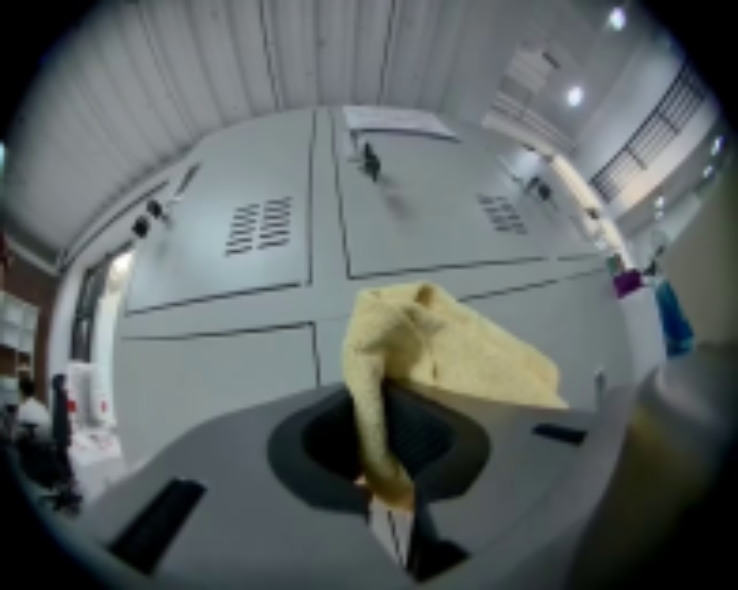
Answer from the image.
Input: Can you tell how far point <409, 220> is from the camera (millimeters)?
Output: 160 mm.
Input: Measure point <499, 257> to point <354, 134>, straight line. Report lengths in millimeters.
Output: 274 mm.
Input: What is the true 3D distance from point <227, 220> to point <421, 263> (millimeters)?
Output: 200 mm.
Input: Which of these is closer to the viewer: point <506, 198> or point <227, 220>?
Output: Point <227, 220>.
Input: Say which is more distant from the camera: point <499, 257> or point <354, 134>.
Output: Point <354, 134>.
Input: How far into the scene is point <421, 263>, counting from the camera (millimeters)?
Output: 145 mm.
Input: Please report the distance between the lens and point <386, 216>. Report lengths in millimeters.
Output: 159 mm.
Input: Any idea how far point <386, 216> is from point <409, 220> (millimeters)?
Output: 23 mm.
